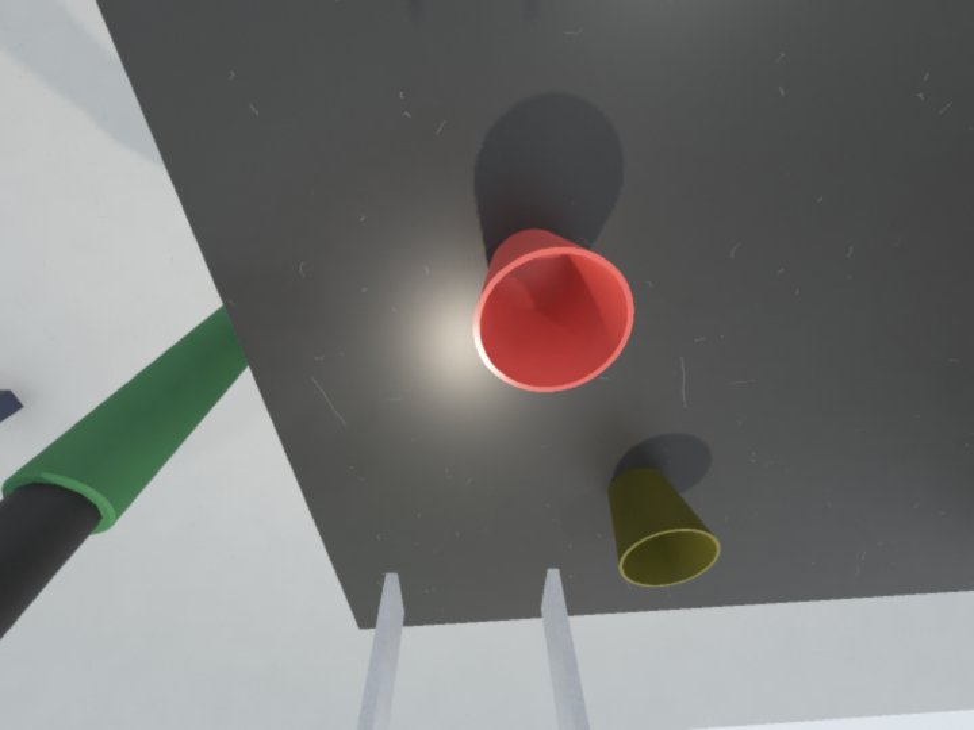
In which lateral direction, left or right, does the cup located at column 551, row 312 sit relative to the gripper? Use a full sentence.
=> The side of the gripper that the cup located at column 551, row 312 is on is the right.
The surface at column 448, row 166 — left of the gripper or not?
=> yes
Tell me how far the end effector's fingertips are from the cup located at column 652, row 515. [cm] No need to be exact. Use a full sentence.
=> The straight-line distance between the gripper tips and the cup located at column 652, row 515 is 29 cm.
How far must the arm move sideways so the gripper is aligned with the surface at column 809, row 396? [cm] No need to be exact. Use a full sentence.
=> The left/right displacement of the surface at column 809, row 396 relative to the tool tip is 31 cm to the right.
